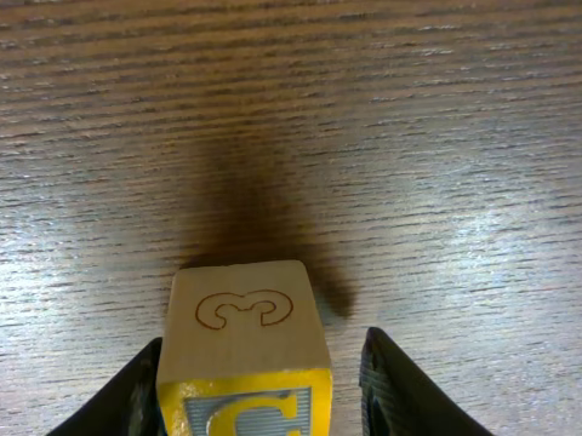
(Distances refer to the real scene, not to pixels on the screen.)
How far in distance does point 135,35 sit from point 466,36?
0.06m

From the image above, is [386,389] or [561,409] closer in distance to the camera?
[386,389]

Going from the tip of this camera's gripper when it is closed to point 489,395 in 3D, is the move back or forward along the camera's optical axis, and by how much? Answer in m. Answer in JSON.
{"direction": "forward", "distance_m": 0.034}

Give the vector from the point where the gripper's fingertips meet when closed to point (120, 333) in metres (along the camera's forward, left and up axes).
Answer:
(0.001, 0.034, 0.005)

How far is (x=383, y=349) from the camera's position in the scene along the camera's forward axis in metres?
0.09

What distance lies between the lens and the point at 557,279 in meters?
0.10

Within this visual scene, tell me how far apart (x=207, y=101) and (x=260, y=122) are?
0.01m

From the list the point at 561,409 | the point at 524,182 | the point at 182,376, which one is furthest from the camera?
the point at 561,409

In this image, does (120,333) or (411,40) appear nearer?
(411,40)

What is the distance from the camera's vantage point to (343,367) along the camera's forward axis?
0.11 meters

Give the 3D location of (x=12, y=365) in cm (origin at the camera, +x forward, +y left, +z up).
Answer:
(9.6, 7.3, -3.9)

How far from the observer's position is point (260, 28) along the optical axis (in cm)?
6.6

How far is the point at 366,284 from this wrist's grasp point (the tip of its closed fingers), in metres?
0.03

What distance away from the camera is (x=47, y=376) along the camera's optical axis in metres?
0.10

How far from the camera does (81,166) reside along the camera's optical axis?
73 mm

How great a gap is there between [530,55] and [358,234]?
0.05 metres

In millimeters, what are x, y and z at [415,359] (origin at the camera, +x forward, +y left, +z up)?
(115, -35, -40)

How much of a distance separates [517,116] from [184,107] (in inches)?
2.53

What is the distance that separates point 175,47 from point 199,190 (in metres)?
0.03

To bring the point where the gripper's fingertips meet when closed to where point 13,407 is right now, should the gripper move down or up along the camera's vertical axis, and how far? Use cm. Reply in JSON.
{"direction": "down", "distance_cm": 2.0}

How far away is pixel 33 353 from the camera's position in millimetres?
95

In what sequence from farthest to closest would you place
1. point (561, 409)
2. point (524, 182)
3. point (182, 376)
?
point (561, 409)
point (524, 182)
point (182, 376)

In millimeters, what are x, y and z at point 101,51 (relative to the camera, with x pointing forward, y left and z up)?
(64, 32, 28)

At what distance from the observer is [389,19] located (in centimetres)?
6.8

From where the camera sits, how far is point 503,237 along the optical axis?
0.315ft
